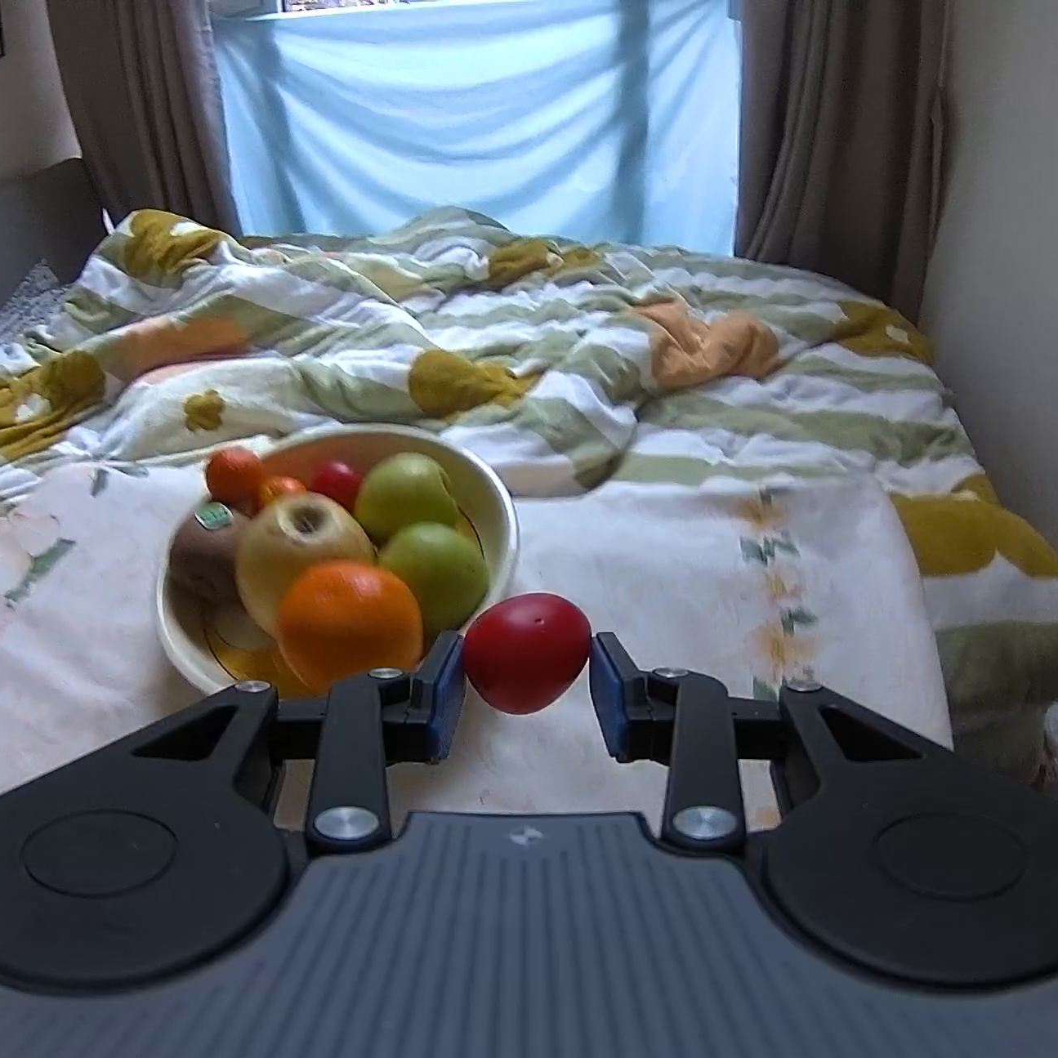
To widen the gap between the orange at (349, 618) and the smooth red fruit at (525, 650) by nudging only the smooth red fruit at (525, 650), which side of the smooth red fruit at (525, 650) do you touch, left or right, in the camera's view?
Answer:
Left.
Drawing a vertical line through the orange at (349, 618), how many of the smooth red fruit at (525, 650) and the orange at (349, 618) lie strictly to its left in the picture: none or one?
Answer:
None.
